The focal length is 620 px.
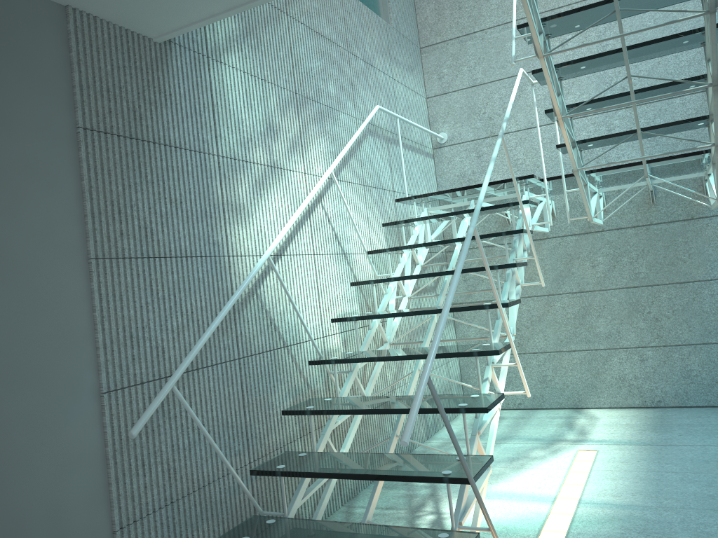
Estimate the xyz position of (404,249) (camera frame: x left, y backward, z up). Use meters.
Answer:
(-0.24, -3.24, -0.01)

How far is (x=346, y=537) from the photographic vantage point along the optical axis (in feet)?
6.31

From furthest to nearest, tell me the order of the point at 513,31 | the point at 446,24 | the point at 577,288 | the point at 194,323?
1. the point at 446,24
2. the point at 577,288
3. the point at 513,31
4. the point at 194,323

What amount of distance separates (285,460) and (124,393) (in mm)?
685

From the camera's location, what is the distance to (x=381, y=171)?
3.89 m

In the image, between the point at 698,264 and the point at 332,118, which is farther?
the point at 698,264

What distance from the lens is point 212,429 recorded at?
2.25 metres

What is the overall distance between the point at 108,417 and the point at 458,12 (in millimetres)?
3986

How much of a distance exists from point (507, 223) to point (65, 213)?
11.0 ft

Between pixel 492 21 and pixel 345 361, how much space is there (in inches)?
124

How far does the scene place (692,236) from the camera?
4030 millimetres

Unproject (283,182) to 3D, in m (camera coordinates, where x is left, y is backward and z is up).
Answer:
(0.35, -2.87, 0.30)

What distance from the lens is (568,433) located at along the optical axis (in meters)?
3.75

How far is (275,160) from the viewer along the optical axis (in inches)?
112

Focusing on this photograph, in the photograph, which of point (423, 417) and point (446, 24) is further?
point (446, 24)

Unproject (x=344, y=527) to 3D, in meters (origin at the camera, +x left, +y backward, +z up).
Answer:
(0.05, -2.01, -0.91)

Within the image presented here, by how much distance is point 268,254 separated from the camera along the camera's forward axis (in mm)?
2515

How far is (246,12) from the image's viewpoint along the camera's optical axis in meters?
2.78

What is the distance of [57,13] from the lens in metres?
1.89

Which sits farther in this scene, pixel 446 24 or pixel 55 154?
pixel 446 24

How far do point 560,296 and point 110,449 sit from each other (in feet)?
11.0

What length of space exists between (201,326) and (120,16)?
109cm

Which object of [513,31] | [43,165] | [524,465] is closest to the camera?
[43,165]
